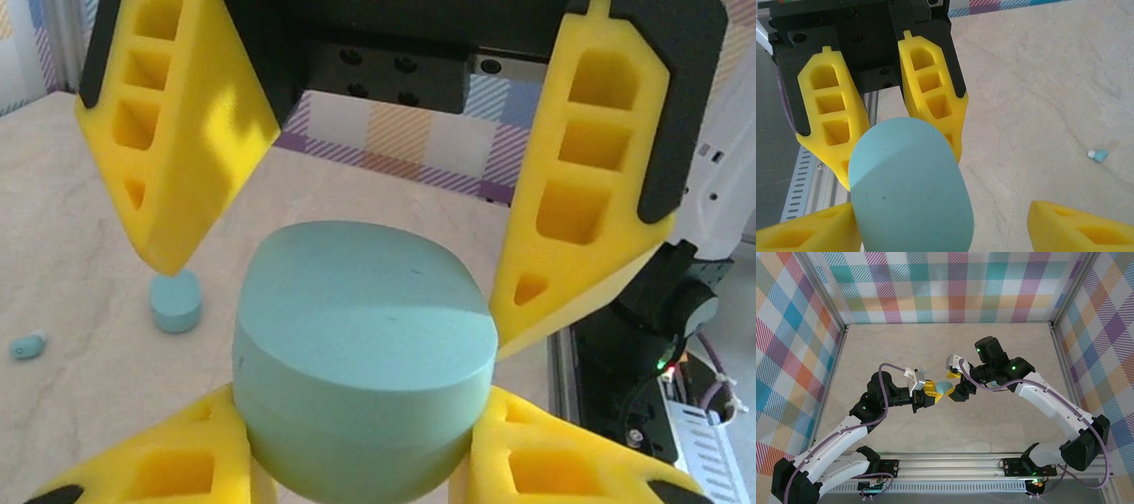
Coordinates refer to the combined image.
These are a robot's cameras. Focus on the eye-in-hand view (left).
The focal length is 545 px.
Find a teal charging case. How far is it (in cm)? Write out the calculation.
Position in the image: (365, 357)
Opposite edges: (234, 351), (490, 382)
Size in pixels = sqrt((490 - 234)^2 + (382 - 351)^2) = 258 px
Physical size: about 3.4 cm
Depth = focal length * physical size / size in pixels = 545 * 3.4 / 258 = 7.2 cm
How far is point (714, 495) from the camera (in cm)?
39.4
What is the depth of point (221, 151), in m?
0.13
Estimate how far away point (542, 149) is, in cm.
9.3
